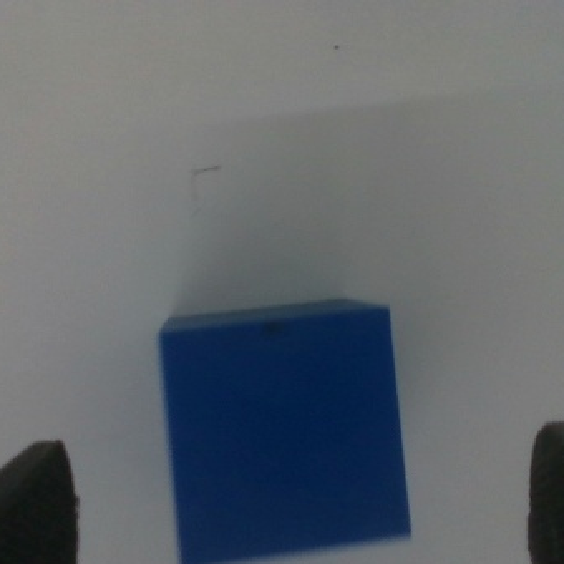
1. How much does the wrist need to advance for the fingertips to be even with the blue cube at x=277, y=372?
Estimated 0.049 m.
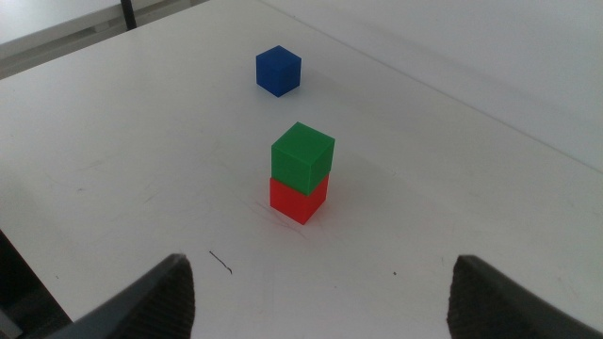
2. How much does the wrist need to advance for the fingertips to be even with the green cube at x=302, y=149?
Estimated 0.330 m.
